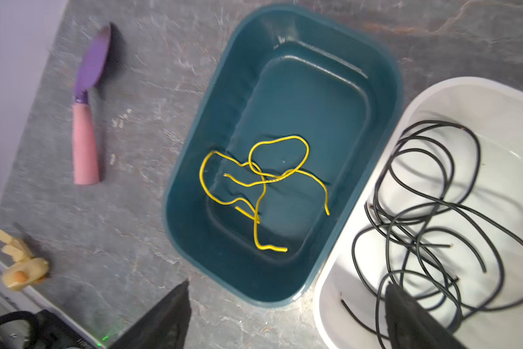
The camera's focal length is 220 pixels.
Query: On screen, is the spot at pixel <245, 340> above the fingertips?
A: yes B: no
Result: B: no
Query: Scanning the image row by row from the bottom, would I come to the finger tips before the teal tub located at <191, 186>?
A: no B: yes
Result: B: yes
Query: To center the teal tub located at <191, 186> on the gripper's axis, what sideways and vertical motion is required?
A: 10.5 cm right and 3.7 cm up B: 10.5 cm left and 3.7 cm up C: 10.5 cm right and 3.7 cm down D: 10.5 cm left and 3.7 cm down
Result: D: 10.5 cm left and 3.7 cm down
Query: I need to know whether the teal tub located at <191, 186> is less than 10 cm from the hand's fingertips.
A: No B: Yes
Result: A: No
